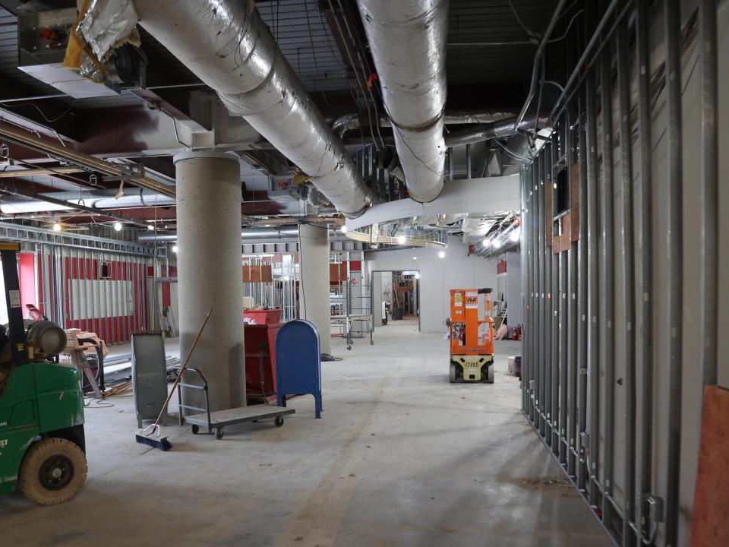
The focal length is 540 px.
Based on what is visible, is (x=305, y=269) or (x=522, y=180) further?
(x=305, y=269)

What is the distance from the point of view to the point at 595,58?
4118mm

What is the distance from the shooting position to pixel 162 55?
559cm

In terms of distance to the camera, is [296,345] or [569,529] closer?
[569,529]

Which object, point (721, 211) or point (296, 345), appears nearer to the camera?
point (721, 211)

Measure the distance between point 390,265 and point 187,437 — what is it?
16227 mm

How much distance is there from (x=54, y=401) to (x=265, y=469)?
2064mm

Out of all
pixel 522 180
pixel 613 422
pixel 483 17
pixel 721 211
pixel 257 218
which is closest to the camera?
pixel 721 211

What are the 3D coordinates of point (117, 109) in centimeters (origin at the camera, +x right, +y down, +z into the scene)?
(-341, -226, 735)

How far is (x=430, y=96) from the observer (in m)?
3.99

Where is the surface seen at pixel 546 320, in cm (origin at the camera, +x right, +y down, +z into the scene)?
(207, 54, 621)

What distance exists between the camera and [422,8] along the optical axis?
2762 millimetres

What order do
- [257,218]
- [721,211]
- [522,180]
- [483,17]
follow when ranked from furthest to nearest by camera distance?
[257,218], [522,180], [483,17], [721,211]

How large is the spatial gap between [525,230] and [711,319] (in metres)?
4.55

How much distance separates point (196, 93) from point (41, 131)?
7.77 ft

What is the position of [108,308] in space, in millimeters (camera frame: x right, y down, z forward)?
(-8586, 1183, 17840)

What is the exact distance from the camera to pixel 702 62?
106 inches

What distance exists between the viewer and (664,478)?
3.23m

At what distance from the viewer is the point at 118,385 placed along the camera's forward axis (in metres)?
9.78

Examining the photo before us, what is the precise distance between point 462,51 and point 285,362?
15.1 feet

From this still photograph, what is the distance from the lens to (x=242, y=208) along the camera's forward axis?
14.1 m

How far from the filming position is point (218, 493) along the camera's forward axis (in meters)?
4.79

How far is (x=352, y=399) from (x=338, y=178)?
3832mm
